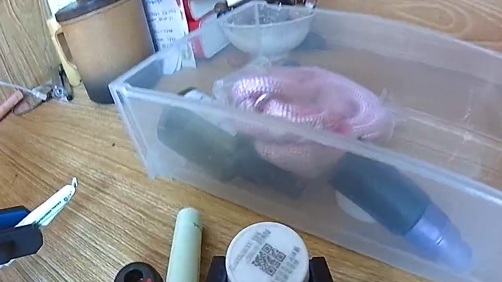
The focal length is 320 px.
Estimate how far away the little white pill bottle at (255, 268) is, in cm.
10.1
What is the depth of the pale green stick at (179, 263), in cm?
16.0
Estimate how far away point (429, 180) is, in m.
0.105
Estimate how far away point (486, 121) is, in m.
0.215
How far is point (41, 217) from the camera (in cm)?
15.5
